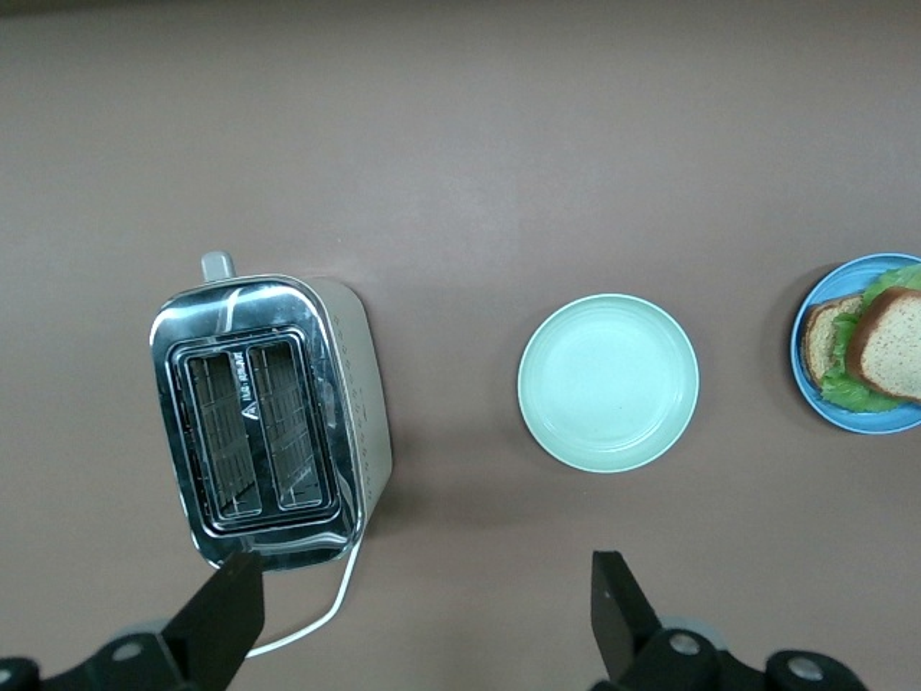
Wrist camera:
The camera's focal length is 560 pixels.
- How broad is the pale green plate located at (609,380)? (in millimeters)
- I'd estimate 197 mm.
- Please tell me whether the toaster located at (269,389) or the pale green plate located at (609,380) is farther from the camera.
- The pale green plate lies farther out.
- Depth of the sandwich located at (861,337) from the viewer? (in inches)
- It's 22.3 in away.
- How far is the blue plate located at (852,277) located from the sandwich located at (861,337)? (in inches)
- They're about 3.1 in apart.
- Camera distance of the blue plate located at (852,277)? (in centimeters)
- Estimated at 60.5 cm.
